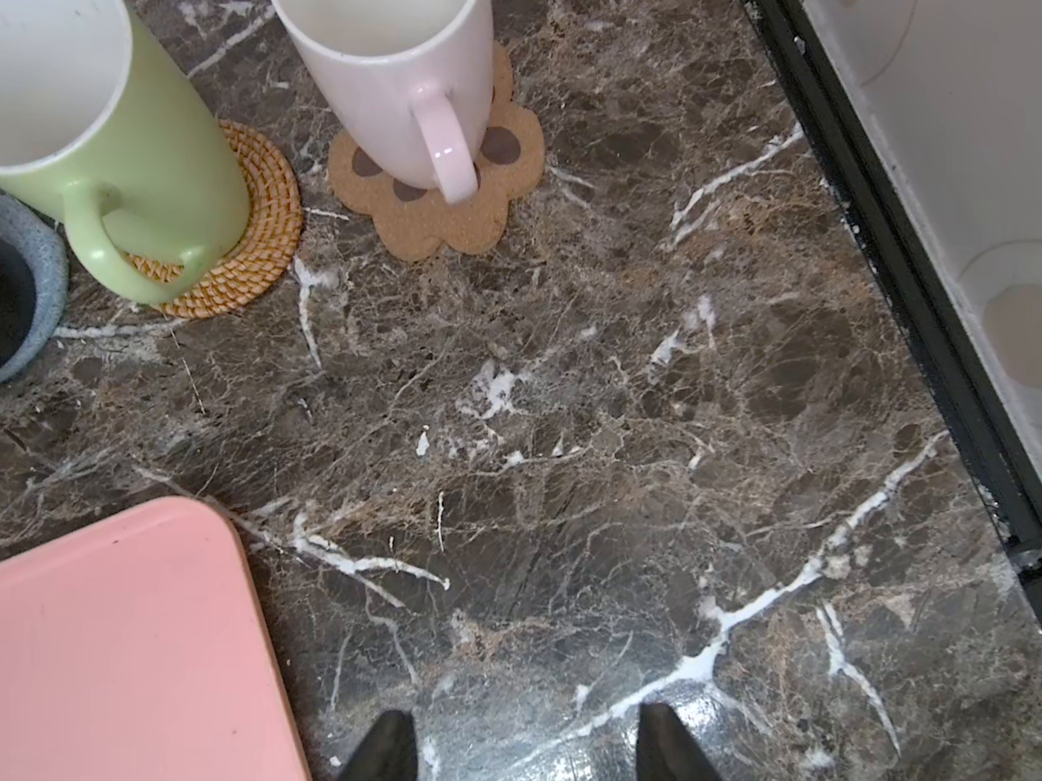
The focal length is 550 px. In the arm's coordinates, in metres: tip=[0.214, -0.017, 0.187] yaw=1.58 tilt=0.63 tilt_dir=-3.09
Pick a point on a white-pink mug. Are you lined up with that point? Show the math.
White-pink mug: at (383, 4)
Spot straight below the gripper: (539, 600)
Offset right in the image ≈ -0.070 m
Offset up in the image ≈ 0.249 m
Image right, in the arm's axes = (cos(yaw), sin(yaw)) = (cos(1.58), sin(1.58)) = (-0.009, 1.000)
Image up, in the arm's axes = (-sin(yaw), cos(yaw)) = (-1.000, -0.009)
Move = offset right × image right + offset up × image up = -0.070 × (-0.009, 1.000) + 0.249 × (-1.000, -0.009) = (-0.248, -0.072) m
Target = tip + move = (0.214, -0.017) + (-0.248, -0.072) = (-0.034, -0.089) m
Distance to move = √((-0.248)² + (-0.072)²) = 0.258 m
Lined up (within 0.02 m)? 0.258 ≥ 0.02, so no
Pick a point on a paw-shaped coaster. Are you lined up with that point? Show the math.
Paw-shaped coaster: at (416, 218)
Spot straight below the gripper: (539, 600)
Offset right in the image ≈ -0.066 m
Offset up in the image ≈ 0.186 m
Image right, in the arm's axes = (cos(yaw), sin(yaw)) = (cos(1.58), sin(1.58)) = (-0.009, 1.000)
Image up, in the arm's axes = (-sin(yaw), cos(yaw)) = (-1.000, -0.009)
Move = offset right × image right + offset up × image up = -0.066 × (-0.009, 1.000) + 0.186 × (-1.000, -0.009) = (-0.185, -0.068) m
Target = tip + move = (0.214, -0.017) + (-0.185, -0.068) = (0.029, -0.085) m
Distance to move = √((-0.185)² + (-0.068)²) = 0.197 m
Lined up (within 0.02 m)? 0.197 ≥ 0.02, so no
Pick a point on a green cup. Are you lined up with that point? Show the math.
Green cup: at (51, 95)
Spot straight below the gripper: (539, 600)
Offset right in the image ≈ -0.210 m
Offset up in the image ≈ 0.203 m
Image right, in the arm's axes = (cos(yaw), sin(yaw)) = (cos(1.58), sin(1.58)) = (-0.009, 1.000)
Image up, in the arm's axes = (-sin(yaw), cos(yaw)) = (-1.000, -0.009)
Move = offset right × image right + offset up × image up = -0.210 × (-0.009, 1.000) + 0.203 × (-1.000, -0.009) = (-0.201, -0.212) m
Target = tip + move = (0.214, -0.017) + (-0.201, -0.212) = (0.013, -0.229) m
Distance to move = √((-0.201)² + (-0.212)²) = 0.292 m
Lined up (within 0.02 m)? 0.292 ≥ 0.02, so no
